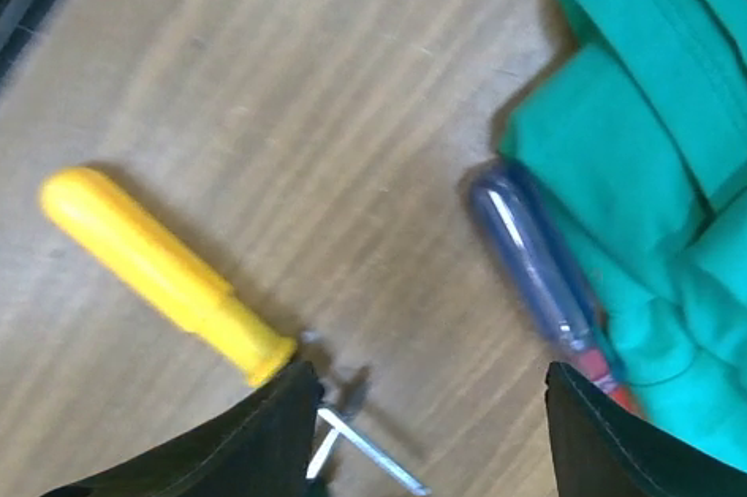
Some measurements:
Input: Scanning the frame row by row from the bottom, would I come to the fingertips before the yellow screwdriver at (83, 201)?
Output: yes
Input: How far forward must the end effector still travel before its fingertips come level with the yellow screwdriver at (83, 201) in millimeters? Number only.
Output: 46
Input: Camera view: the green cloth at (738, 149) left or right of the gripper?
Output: right
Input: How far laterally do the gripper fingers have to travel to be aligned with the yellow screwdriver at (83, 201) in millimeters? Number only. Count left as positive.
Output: 94
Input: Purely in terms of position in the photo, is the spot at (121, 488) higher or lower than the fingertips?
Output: lower
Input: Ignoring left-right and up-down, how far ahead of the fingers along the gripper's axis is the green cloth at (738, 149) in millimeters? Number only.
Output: 55
